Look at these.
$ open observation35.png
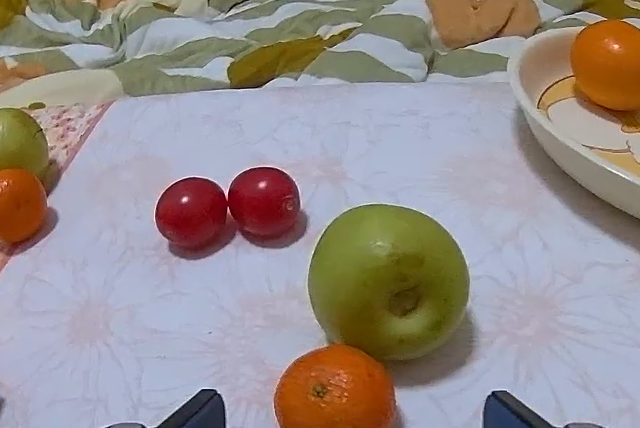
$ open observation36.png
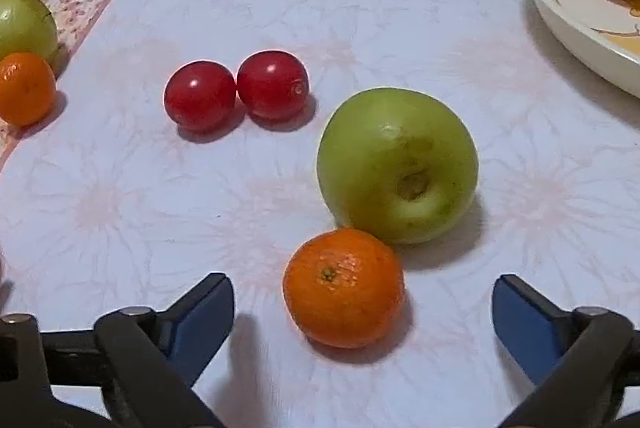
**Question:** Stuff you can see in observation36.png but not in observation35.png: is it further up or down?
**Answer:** down

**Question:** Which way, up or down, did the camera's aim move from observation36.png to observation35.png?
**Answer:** up

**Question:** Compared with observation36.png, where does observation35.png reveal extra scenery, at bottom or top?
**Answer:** top

